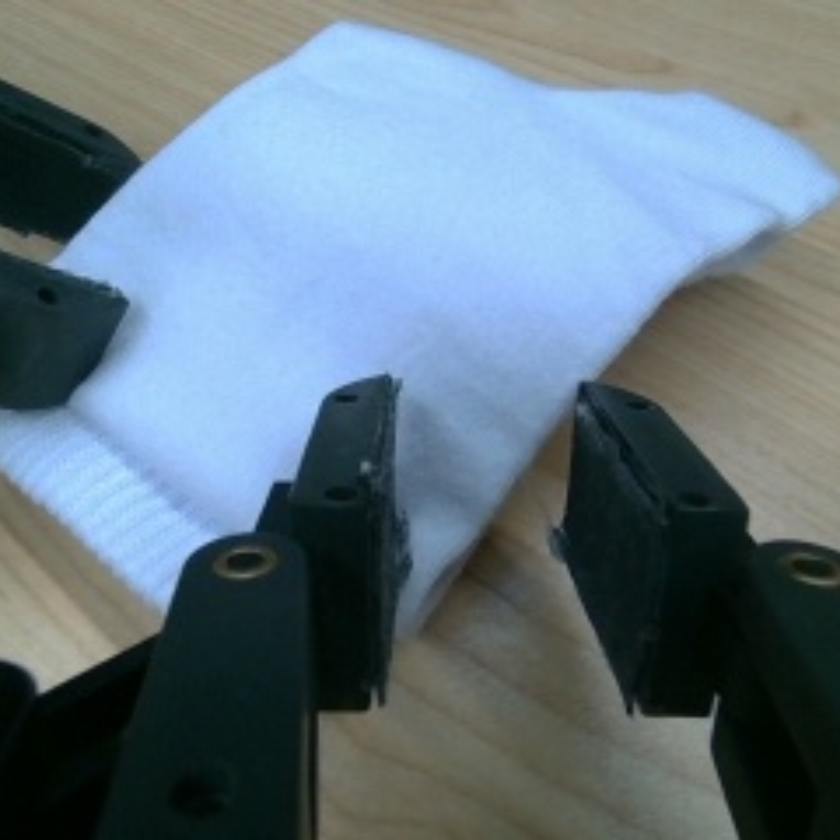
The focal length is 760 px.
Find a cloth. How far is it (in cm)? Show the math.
Position in the image: (425, 218)
Opposite edges: (113, 567), (577, 91)
Size in pixels = √((577 - 113)² + (567 - 91)²) = 665 px
Physical size ≈ 9.7 cm
Distance = focal length · physical size / size in pixels = 760 · 9.7 / 665 = 11.1 cm
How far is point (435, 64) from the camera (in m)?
0.123
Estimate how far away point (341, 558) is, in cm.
6.9
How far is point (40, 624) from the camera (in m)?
0.121
